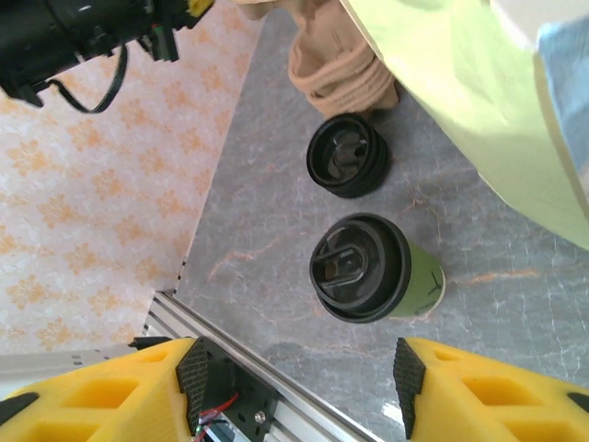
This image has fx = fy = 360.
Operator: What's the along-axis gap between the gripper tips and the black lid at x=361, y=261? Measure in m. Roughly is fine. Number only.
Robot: 0.17
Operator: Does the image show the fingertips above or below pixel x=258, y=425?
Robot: above
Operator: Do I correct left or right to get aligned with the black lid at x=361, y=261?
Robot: right
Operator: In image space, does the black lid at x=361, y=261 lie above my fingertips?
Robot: yes
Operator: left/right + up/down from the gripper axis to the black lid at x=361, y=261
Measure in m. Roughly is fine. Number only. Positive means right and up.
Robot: 0.05, -0.08
